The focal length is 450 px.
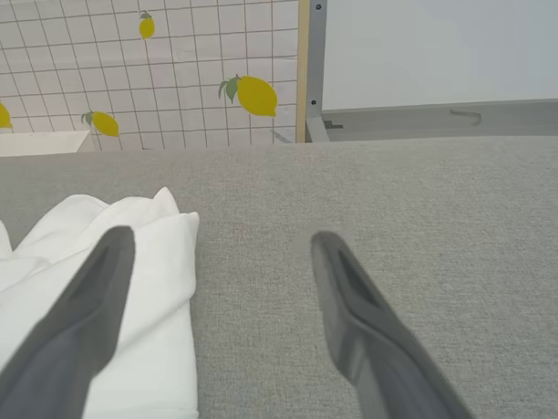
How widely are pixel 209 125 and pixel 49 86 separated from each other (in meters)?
0.355

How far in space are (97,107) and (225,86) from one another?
288 millimetres

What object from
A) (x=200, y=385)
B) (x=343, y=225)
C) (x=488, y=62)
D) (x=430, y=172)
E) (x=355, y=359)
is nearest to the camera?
(x=355, y=359)

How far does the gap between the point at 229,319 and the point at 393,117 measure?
104.0 cm

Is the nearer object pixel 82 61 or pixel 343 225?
pixel 343 225

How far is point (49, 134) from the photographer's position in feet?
3.157

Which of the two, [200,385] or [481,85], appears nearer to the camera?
[200,385]

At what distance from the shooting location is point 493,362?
257 mm

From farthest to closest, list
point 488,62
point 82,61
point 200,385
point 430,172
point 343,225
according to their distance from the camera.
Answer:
1. point 488,62
2. point 82,61
3. point 430,172
4. point 343,225
5. point 200,385

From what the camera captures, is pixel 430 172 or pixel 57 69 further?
pixel 57 69

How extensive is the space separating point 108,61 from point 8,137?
0.318 m

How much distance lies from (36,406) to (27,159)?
450mm

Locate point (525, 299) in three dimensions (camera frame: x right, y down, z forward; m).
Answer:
(0.145, 0.054, 0.295)

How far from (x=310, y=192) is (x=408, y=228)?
8.1cm

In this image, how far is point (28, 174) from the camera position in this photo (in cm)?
41.1

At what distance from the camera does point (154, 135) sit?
0.986m

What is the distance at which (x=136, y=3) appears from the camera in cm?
81.3

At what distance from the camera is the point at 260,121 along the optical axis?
3.200 ft

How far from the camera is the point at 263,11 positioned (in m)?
0.838

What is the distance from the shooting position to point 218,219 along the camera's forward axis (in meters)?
0.348

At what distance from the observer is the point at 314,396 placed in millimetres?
237

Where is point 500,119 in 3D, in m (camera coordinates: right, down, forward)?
(0.550, -0.229, 1.230)

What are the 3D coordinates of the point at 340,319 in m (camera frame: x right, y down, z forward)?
(0.011, 0.021, 0.091)
